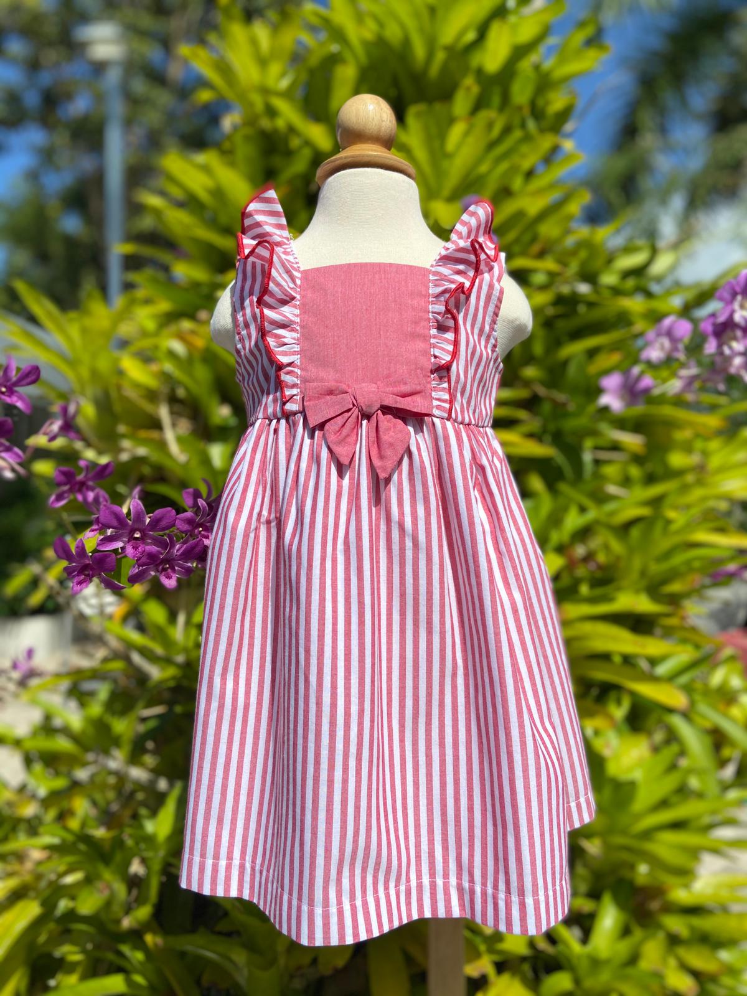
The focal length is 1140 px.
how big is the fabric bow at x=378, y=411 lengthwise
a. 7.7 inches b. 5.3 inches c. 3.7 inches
c
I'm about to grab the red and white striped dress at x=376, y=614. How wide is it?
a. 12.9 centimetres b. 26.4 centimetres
b
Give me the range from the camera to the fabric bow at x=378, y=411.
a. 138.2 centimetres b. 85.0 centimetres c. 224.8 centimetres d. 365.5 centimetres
b
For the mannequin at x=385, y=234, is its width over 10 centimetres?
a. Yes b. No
a
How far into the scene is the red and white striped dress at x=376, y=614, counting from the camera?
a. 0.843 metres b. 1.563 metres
a
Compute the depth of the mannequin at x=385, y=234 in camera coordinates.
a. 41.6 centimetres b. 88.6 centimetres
b
